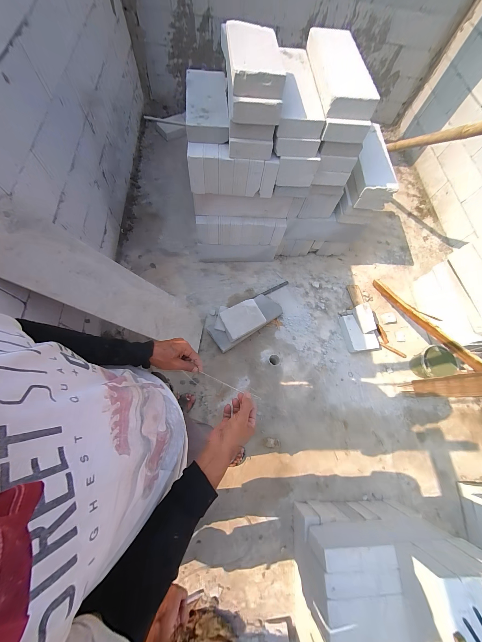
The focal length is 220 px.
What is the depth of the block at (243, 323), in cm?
152.3
